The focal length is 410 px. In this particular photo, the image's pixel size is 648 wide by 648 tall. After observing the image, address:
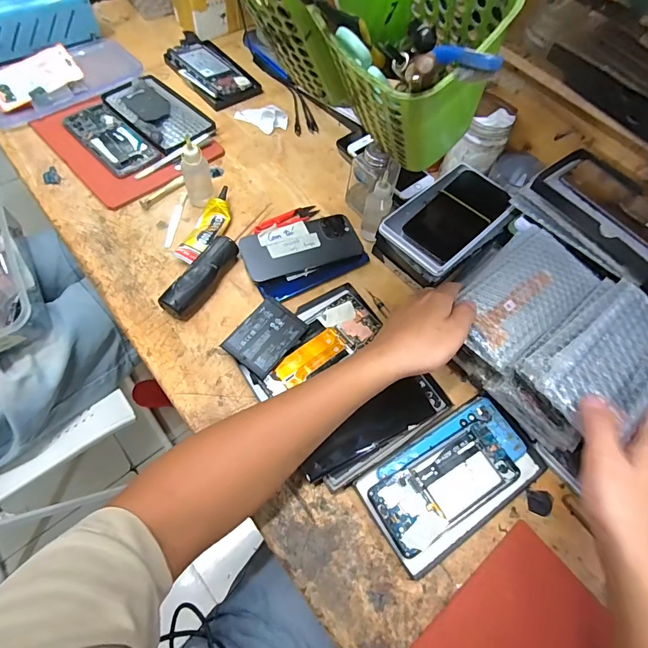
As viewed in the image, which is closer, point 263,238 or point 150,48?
point 263,238

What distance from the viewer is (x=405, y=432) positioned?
0.45m

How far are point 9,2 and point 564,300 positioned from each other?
0.91 m

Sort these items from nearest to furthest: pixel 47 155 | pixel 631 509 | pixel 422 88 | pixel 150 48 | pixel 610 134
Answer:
pixel 422 88
pixel 631 509
pixel 610 134
pixel 47 155
pixel 150 48

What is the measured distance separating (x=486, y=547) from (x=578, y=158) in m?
0.46

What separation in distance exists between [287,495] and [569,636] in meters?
0.28

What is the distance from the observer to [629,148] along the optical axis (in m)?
0.48

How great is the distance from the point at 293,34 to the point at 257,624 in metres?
0.56

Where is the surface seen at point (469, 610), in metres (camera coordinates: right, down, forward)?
(0.132, 0.260, 0.371)

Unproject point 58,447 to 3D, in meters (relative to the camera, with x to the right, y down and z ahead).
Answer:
(-0.442, 0.205, 0.680)

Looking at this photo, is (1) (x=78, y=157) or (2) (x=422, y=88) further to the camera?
(1) (x=78, y=157)

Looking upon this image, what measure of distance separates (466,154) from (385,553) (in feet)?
1.67

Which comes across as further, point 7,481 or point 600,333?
point 7,481

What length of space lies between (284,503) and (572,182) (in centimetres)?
48.6

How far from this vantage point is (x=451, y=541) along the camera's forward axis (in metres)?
0.40

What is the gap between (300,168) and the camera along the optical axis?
0.65m

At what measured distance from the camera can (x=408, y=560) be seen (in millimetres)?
388

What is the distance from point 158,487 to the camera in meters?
0.31

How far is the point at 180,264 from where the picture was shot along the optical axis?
540 mm

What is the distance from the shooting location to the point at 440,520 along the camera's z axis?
402 mm

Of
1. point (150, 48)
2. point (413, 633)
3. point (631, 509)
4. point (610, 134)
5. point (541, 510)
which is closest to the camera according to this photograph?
point (631, 509)

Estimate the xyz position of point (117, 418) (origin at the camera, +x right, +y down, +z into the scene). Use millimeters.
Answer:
(-361, 164, 716)

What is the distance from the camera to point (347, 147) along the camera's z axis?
62.7 centimetres
